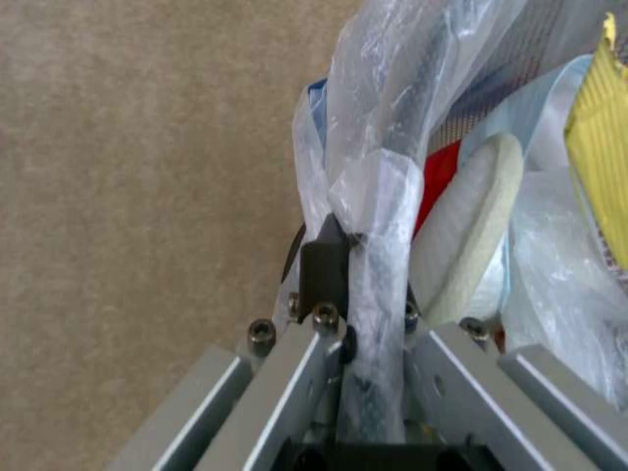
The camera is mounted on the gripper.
Question: Work out how far the spot at pixel 137,227 is from the camera's viewpoint. No need to be exact.
Answer: ~37 cm

Question: Find the depth of the spot at pixel 176,44. No need to be exact.
Answer: ~43 cm

Question: What distance separates the spot at pixel 258,414 from the camera? No need to be exact.
Answer: ~7 cm

Question: From the camera's point of view, how much farther is the spot at pixel 319,60 than the spot at pixel 32,256? No need to be exact.
Answer: ~15 cm

Question: Distance from camera to the spot at pixel 139,343: does it exceed 60 cm?
Answer: nope

